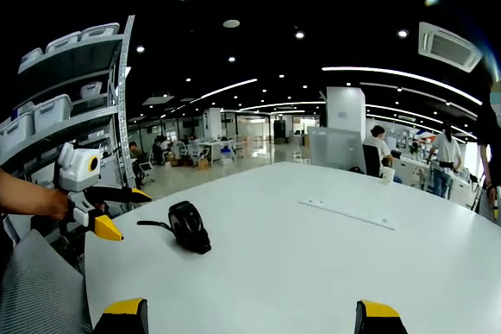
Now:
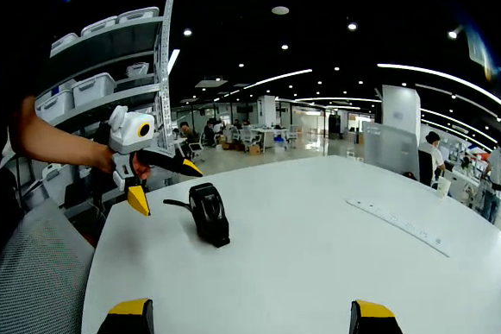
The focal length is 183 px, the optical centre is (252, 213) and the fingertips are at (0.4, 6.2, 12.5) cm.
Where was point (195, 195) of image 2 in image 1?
[176, 212]
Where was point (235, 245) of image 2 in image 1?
[216, 252]
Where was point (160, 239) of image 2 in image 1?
[147, 255]
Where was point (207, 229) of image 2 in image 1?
[190, 239]
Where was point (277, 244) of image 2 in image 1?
[250, 245]
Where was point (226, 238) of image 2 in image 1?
[208, 245]
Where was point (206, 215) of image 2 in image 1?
[189, 228]
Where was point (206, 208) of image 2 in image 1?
[188, 222]
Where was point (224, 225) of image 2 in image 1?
[204, 235]
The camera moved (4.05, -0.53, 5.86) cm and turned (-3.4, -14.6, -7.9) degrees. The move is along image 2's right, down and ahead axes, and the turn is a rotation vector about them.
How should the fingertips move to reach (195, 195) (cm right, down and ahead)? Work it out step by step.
In image 1: (176, 212)
Lens distortion: too large to triangulate
Depth ≈ 29.1 cm
Right of the camera ≈ -9.4 cm
Down from the camera ≈ -3.0 cm
Offset = (right, down, depth) - fingertips = (-9.4, -3.0, 29.1) - (0.4, 6.2, 12.5) = (-9.8, -9.2, 16.6) cm
Between the fingers? no
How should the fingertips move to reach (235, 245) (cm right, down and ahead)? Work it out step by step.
In image 1: (216, 252)
Lens distortion: small
Without the rotation = (216, 252) rotated by (3.4, 14.6, 7.9) degrees = (259, 238)
Shift in x = 259 - 235 = 24 px
Pixels from centre = 259 - 252 = 7 px
Depth = (focal length · move right - pixels from centre · move ahead) / shift = (183 · 4.05 - 7 · 5.86) / 24 = (741.15 - 41.02) / 24 = 700.13 / 24 = 29.2 cm
Right of the camera = (x - centre x) · depth / focal length = (235 - 252) · 29.2 / 183 = -2.7 cm
Down from the camera = (y - centre y) · depth / focal length = (245 - 213) · 29.2 / 183 = 5.1 cm
Offset = (right, down, depth) - fingertips = (-2.7, 5.1, 29.2) - (0.4, 6.2, 12.5) = (-3.1, -1.1, 16.7) cm
Between the fingers? no
